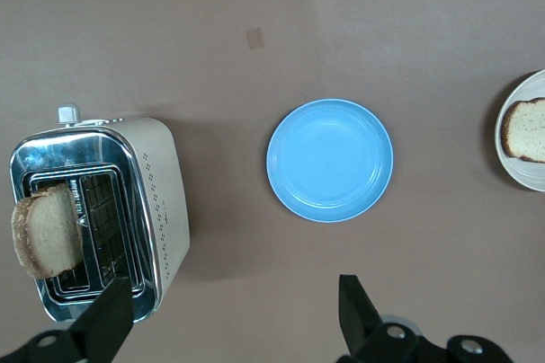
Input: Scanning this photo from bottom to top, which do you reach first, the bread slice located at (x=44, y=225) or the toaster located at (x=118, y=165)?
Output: the bread slice
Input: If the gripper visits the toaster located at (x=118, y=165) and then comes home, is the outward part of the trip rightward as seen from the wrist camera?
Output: no
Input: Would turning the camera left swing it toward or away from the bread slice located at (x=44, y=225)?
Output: toward
